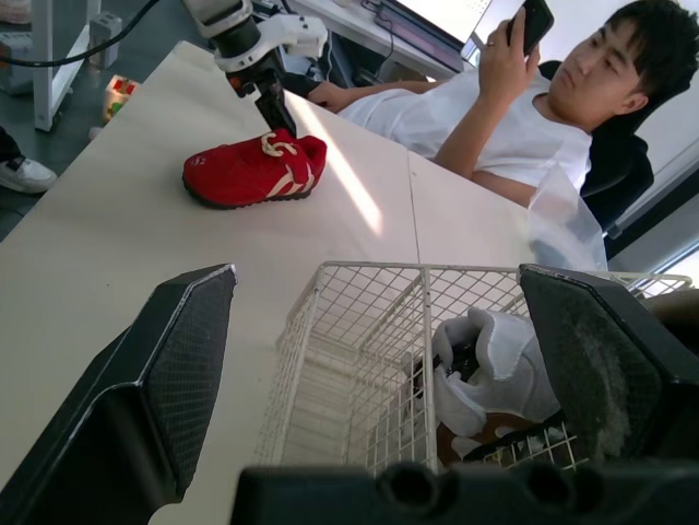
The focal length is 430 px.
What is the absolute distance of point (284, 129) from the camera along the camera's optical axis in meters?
0.47

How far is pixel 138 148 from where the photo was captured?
1.415 feet

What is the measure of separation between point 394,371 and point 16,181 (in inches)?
50.28

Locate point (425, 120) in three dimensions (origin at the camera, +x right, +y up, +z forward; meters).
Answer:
(0.162, 0.308, 0.914)

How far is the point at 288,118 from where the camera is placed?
1.536 feet

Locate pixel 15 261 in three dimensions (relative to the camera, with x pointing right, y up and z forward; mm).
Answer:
(-244, 1, 303)

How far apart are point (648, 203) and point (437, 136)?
0.53 meters

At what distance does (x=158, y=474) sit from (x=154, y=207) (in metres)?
0.37

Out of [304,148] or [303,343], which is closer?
[303,343]

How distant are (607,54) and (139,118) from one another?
0.80 meters

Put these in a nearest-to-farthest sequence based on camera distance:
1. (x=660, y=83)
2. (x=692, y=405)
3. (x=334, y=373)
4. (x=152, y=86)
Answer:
(x=692, y=405)
(x=334, y=373)
(x=152, y=86)
(x=660, y=83)

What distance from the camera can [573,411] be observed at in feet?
0.26

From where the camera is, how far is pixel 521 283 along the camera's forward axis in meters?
0.10

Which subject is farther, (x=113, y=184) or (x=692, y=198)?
(x=692, y=198)

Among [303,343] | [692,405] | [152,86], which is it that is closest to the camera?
[692,405]

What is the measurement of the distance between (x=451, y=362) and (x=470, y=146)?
25.61 inches

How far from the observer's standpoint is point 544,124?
2.793 ft

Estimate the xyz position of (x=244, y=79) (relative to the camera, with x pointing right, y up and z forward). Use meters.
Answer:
(-0.108, 0.186, 0.425)

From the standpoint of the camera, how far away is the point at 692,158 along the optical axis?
924 mm

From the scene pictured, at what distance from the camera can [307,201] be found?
49.6 centimetres

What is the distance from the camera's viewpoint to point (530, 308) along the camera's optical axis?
0.10m

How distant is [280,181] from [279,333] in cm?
16.5

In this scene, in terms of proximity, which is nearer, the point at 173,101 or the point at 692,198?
the point at 173,101
